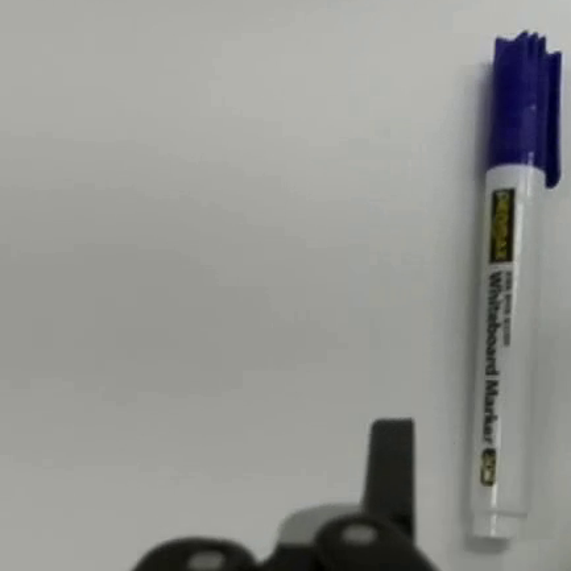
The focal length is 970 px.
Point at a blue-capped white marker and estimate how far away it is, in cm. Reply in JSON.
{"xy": [525, 173], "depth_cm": 24.9}
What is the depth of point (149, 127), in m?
0.24
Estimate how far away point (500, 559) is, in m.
0.24
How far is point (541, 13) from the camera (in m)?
0.27
